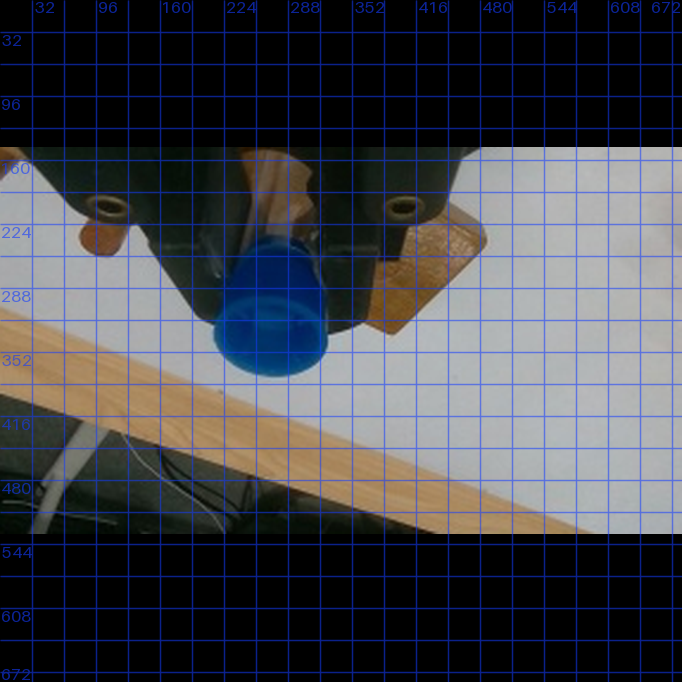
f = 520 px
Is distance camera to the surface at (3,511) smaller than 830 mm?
No.
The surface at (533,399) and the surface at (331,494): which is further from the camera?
The surface at (331,494).
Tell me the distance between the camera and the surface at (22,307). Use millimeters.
235 mm.
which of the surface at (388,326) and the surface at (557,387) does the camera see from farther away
The surface at (557,387).
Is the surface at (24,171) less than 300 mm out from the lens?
Yes.
